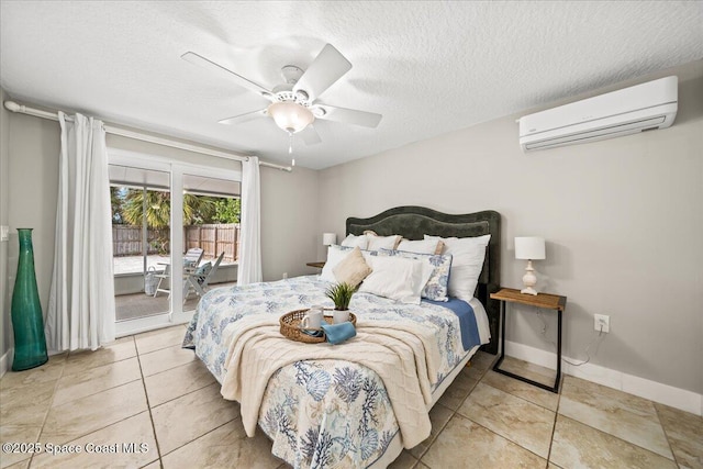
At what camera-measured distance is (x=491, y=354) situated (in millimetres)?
2580

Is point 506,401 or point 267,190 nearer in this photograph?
point 506,401

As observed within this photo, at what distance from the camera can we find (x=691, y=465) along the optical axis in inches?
53.8

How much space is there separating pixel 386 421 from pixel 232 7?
2.17m

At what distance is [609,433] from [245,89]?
3.43 m

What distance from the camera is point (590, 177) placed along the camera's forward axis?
2.15 meters

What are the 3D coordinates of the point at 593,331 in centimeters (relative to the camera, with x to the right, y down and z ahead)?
(198, 79, 213)

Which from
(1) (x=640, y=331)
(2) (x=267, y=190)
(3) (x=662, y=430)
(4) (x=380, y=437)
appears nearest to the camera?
(4) (x=380, y=437)

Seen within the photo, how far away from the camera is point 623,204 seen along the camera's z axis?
6.59 ft

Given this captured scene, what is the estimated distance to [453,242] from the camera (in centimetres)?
265

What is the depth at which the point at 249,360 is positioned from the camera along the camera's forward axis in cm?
142

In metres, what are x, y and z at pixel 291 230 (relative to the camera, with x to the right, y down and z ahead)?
(-1.01, -0.07, 4.39)

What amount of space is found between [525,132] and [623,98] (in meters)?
0.59

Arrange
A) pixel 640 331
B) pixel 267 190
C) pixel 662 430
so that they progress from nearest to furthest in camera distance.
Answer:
pixel 662 430, pixel 640 331, pixel 267 190

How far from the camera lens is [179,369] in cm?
228

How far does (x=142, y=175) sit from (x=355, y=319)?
3.30m

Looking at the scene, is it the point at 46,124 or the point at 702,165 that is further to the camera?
the point at 46,124

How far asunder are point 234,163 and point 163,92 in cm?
156

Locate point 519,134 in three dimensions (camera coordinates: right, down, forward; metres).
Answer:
(1.57, -0.94, 2.45)

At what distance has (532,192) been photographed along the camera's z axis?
243cm

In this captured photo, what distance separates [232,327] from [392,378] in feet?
3.51

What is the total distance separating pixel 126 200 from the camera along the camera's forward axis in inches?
125

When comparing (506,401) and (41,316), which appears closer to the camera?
(506,401)
